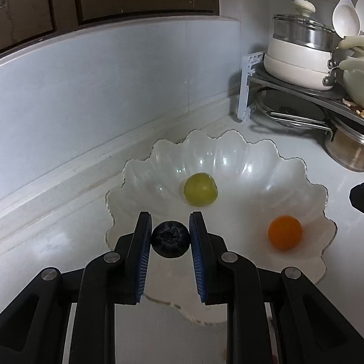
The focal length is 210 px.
Does the width of the green grape @ (201,189) exceed 0.029 m? Answer yes or no.
Answer:
yes
Of the dark blueberry @ (171,239) and the small orange fruit @ (284,232), which lies nearer to the camera?
Answer:
the dark blueberry
what is distance of the green grape @ (201,189) to the camera
(Unit: metres)
Answer:
0.278 m
What is the direct line distance between the dark blueberry @ (171,239) and the green grape @ (201,189) (metres)?
Answer:
0.172 m
